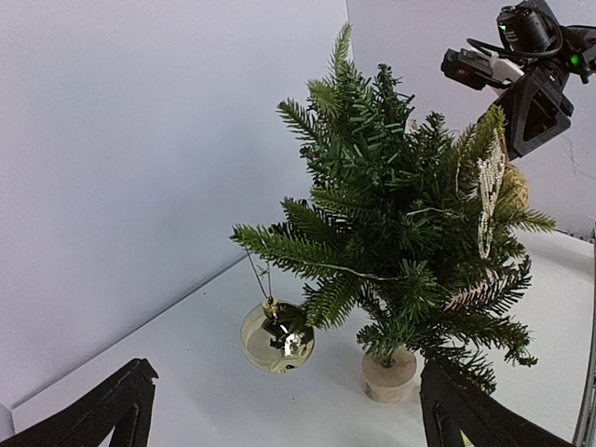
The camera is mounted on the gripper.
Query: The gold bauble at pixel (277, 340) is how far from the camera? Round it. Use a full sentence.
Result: The gold bauble at pixel (277, 340) lies at roughly 22 cm from the camera.
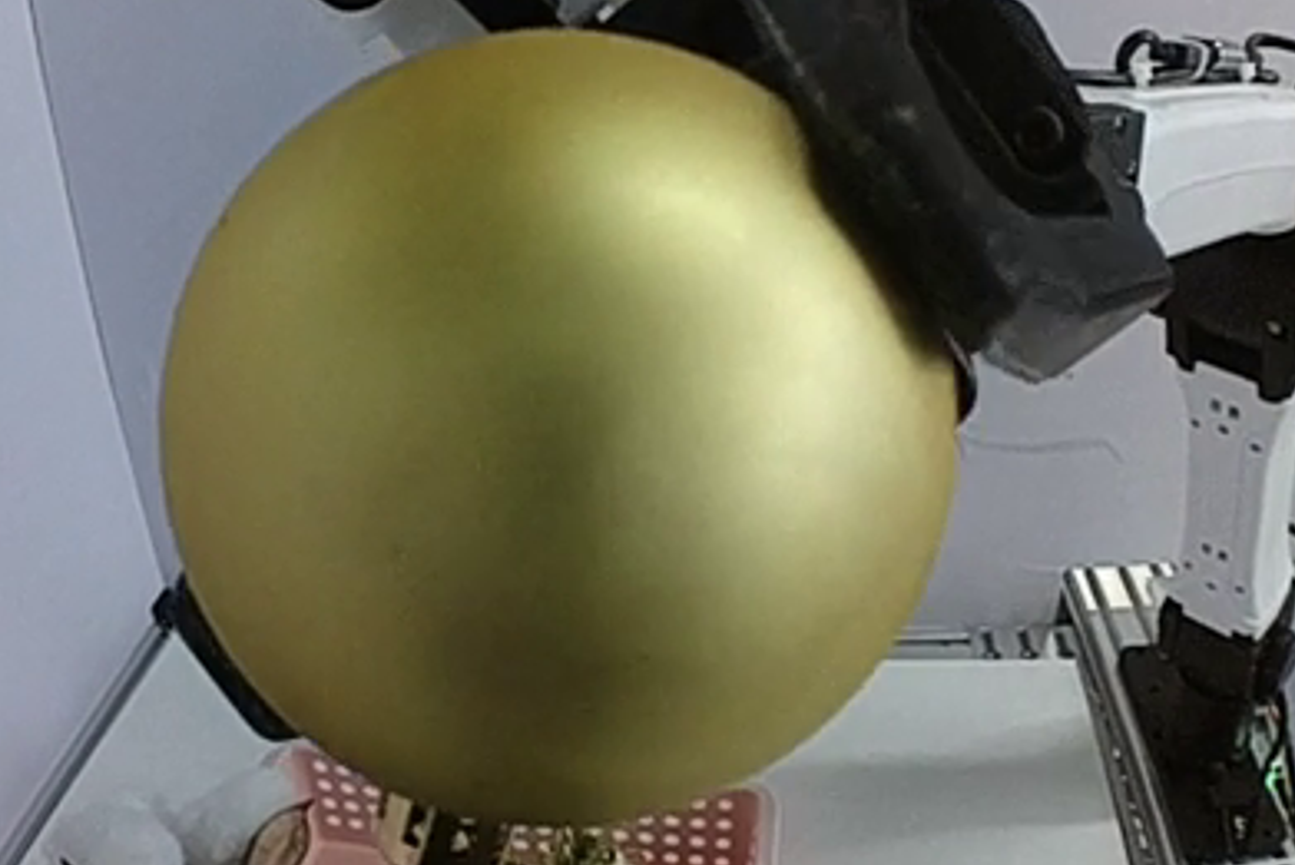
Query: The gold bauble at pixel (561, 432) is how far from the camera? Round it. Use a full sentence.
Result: The gold bauble at pixel (561, 432) lies at roughly 6 cm from the camera.
